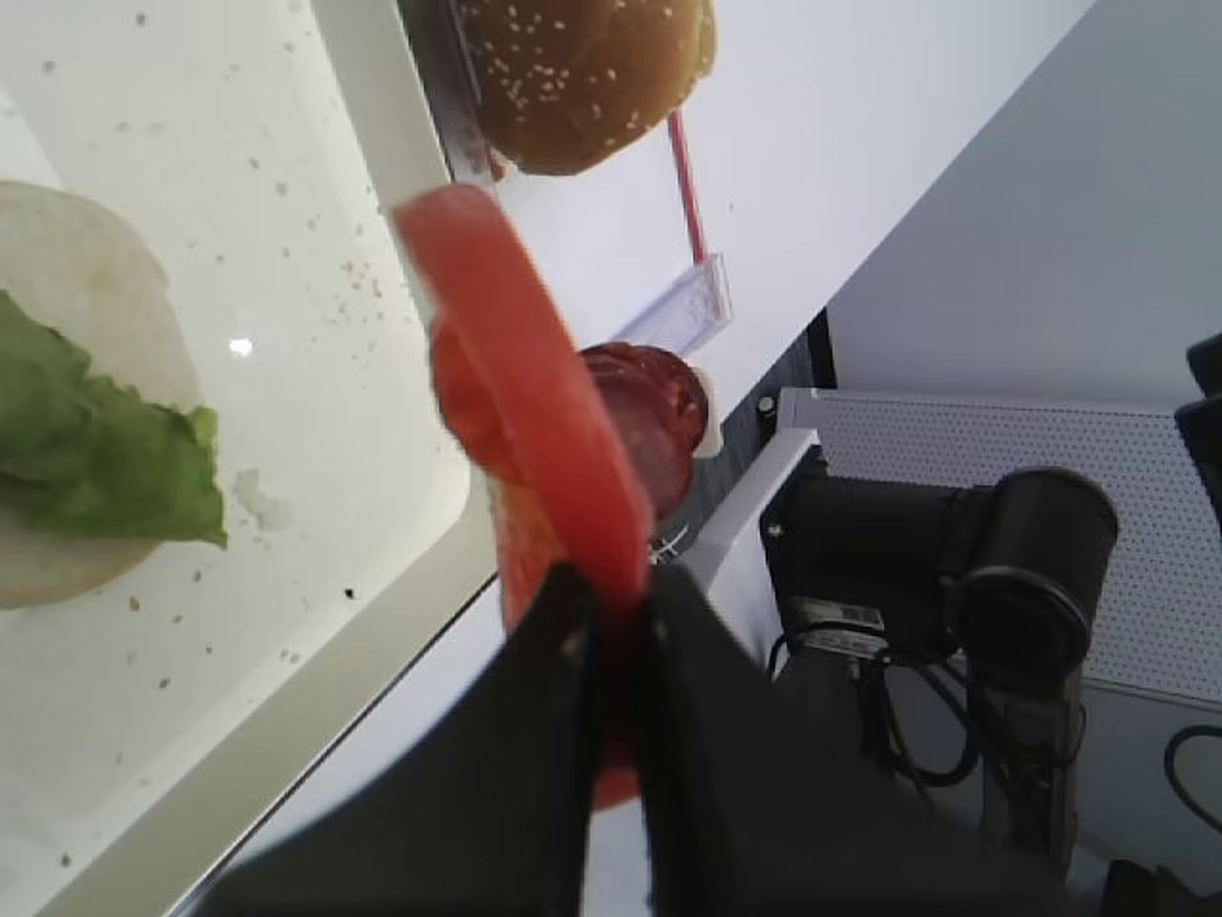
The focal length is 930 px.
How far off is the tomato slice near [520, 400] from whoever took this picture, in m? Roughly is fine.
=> 0.10
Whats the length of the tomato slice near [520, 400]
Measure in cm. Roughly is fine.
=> 5
